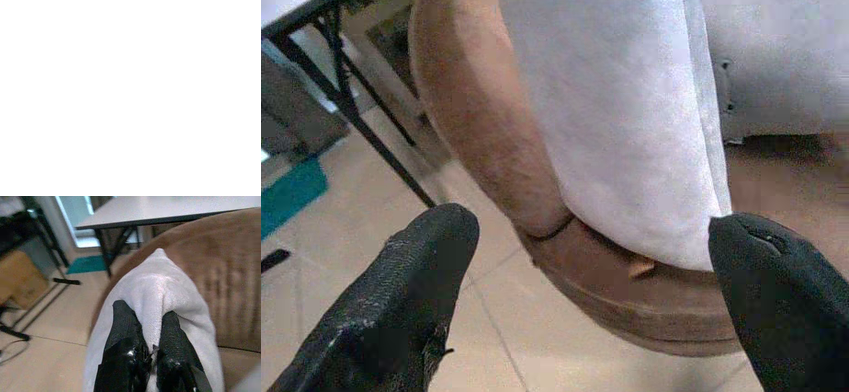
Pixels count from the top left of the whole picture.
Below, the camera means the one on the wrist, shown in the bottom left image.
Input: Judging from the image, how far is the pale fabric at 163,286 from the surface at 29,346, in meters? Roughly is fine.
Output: roughly 1.32 m
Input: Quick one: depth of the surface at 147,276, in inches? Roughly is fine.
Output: Looks like 3 in.
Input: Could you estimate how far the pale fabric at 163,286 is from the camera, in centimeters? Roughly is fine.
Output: Close to 7 cm.
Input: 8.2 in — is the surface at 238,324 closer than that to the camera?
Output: nope
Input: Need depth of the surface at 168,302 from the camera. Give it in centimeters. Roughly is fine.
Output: Its depth is about 7 cm.
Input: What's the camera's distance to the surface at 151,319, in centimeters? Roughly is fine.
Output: Maybe 6 cm.
